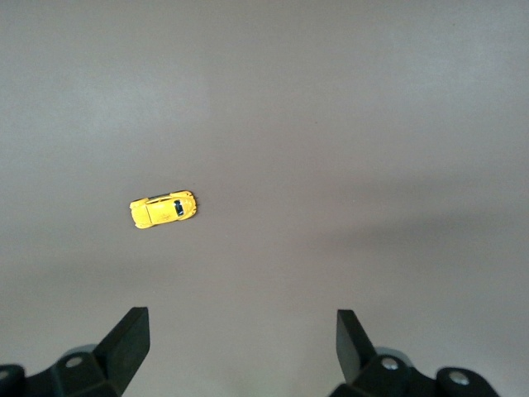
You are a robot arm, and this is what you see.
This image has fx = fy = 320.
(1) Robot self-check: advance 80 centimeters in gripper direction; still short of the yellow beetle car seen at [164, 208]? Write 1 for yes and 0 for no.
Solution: 0
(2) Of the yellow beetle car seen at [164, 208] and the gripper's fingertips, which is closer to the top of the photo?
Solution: The yellow beetle car seen at [164, 208].
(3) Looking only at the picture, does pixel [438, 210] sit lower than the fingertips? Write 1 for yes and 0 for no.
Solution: 0.
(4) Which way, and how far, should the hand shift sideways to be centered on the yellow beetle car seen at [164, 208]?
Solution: Left 14.7 centimeters.
